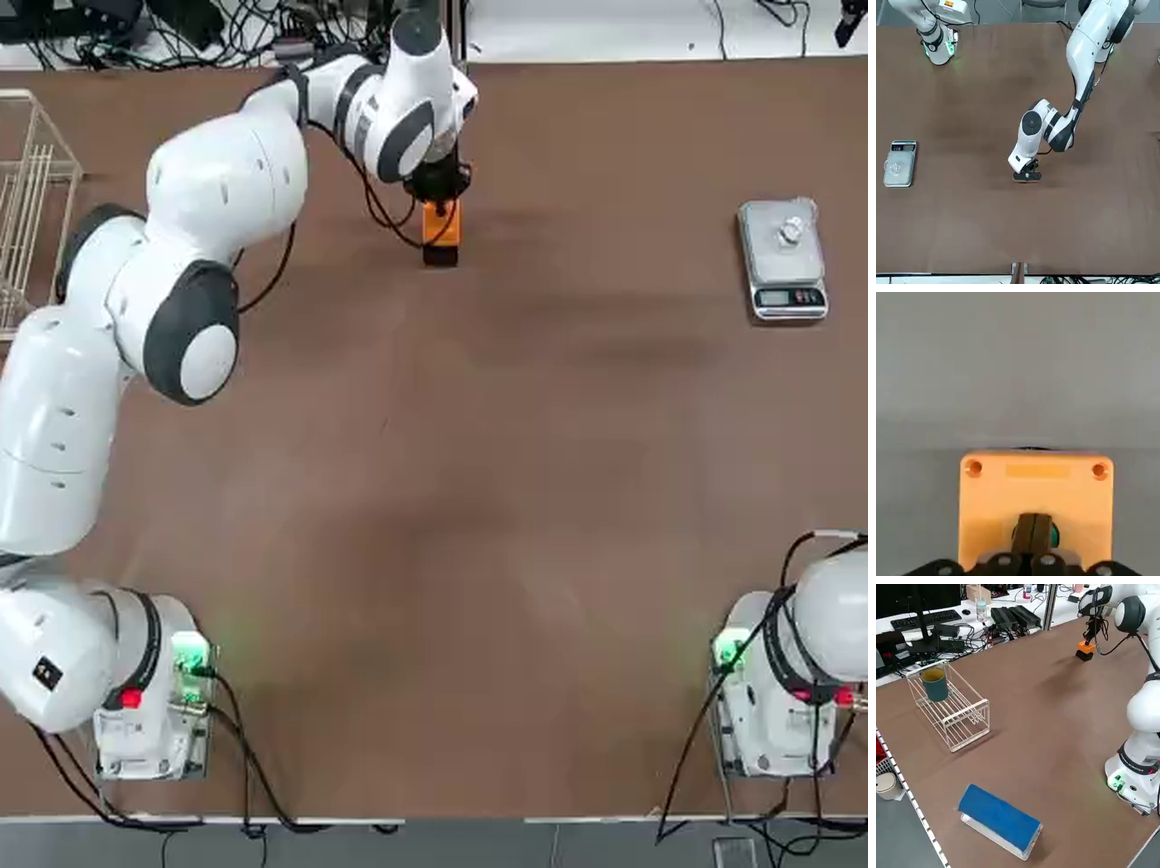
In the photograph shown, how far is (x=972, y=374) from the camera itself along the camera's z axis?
228mm

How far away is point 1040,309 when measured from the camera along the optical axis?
22.3cm

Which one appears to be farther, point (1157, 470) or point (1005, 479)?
point (1157, 470)

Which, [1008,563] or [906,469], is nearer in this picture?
[1008,563]

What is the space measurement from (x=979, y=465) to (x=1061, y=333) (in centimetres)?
10.7

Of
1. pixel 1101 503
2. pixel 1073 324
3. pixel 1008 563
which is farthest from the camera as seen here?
pixel 1073 324

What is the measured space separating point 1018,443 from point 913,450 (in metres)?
0.07

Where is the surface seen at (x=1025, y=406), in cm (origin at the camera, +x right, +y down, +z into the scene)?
(0.5, -1.9, 22.8)

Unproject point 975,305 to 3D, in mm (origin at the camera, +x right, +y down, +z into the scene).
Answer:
(-27, -84, 225)

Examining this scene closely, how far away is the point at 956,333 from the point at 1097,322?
9.3 centimetres

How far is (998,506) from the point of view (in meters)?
0.17

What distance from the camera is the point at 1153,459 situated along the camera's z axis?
8.88 inches

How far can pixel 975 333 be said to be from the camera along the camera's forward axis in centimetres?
22.6

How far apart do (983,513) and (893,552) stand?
0.342 ft

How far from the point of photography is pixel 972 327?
226 millimetres

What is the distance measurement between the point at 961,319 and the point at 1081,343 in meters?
0.08

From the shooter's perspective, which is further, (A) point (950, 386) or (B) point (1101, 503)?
(A) point (950, 386)

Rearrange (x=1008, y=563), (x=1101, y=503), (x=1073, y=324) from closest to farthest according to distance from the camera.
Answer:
(x=1008, y=563)
(x=1101, y=503)
(x=1073, y=324)

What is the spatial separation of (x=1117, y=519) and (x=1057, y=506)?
8.3cm

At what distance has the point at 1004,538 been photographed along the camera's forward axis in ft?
0.55

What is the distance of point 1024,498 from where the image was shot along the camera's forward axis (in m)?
0.17

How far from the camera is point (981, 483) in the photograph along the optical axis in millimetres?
169

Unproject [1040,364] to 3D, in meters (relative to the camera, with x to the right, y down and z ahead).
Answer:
(0.015, -0.046, 0.225)
